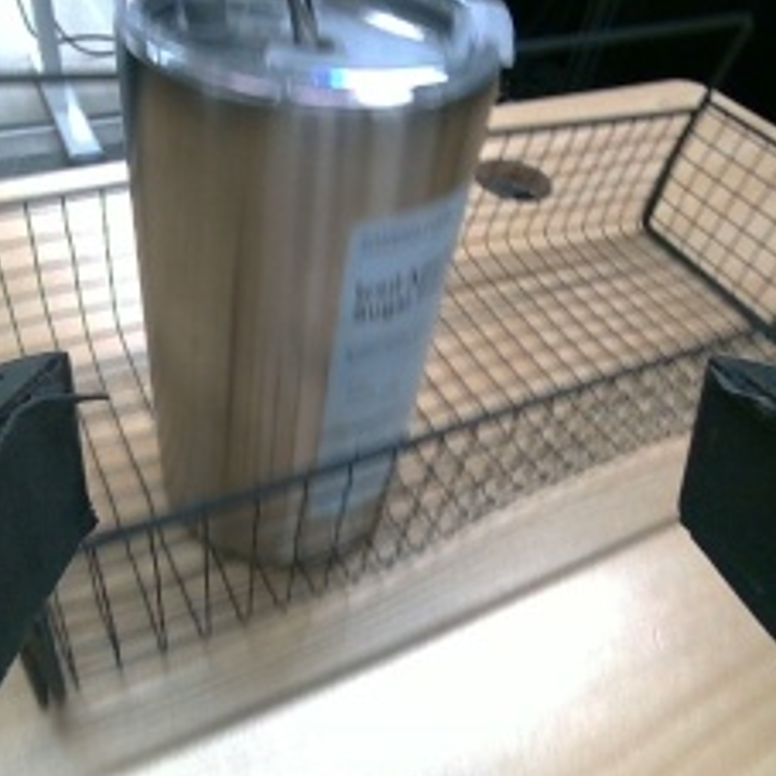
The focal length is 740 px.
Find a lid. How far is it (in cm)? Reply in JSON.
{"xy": [411, 49], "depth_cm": 15.9}
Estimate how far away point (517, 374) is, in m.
0.332
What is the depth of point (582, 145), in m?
0.494
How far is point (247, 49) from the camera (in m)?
0.148
